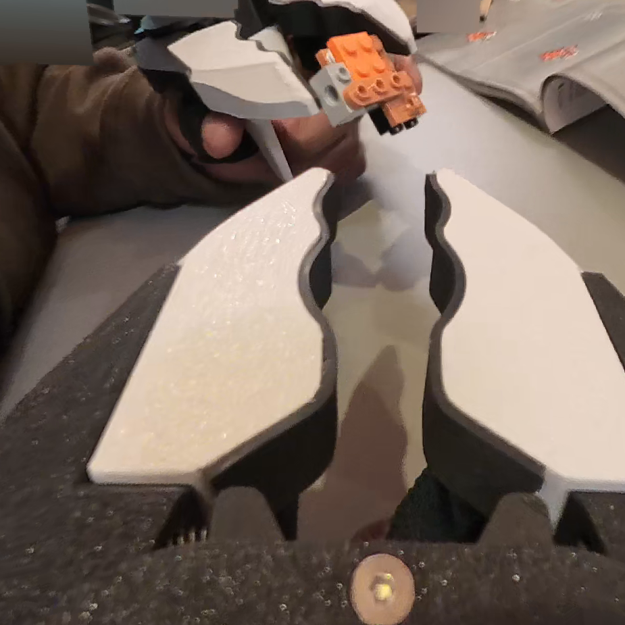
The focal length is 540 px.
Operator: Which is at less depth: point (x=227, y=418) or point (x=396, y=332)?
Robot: point (x=227, y=418)
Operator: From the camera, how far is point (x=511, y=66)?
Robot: 30.7 cm
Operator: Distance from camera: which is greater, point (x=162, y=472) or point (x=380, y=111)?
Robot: point (x=380, y=111)
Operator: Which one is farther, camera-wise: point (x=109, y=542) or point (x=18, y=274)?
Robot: point (x=18, y=274)
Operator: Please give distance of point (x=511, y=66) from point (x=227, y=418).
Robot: 31.6 cm
